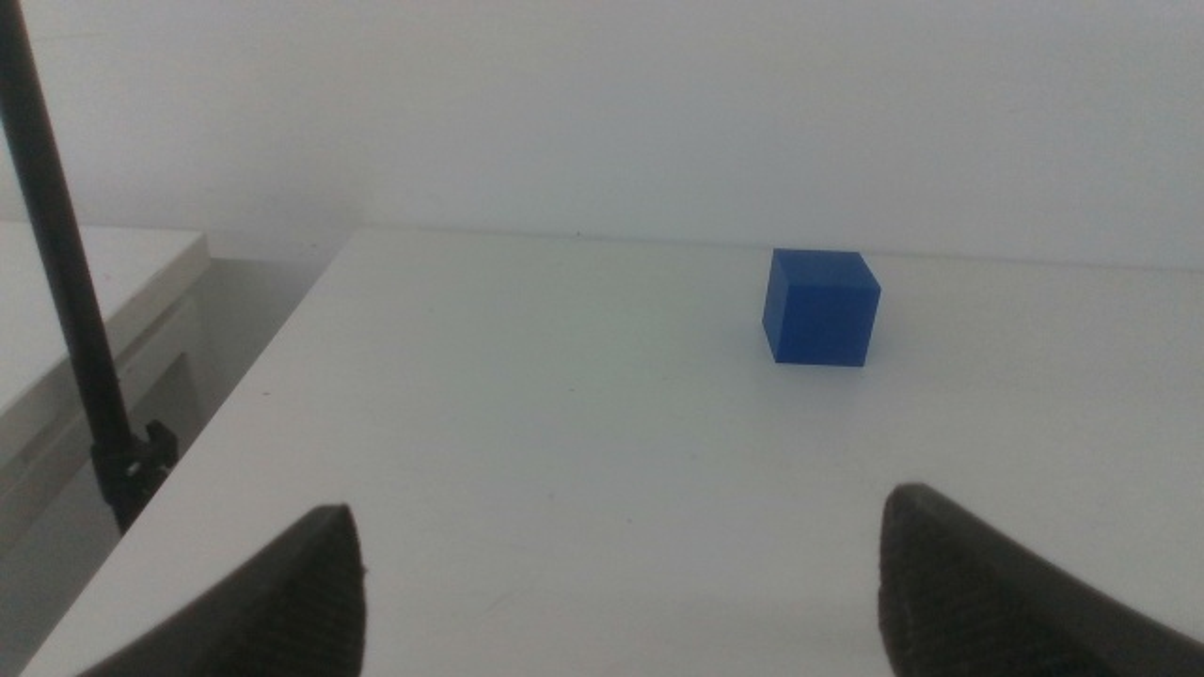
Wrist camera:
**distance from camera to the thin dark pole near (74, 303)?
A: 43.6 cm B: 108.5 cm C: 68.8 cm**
A

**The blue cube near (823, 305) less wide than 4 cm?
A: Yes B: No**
B

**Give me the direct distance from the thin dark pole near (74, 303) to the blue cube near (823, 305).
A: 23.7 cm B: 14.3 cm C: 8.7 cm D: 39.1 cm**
D

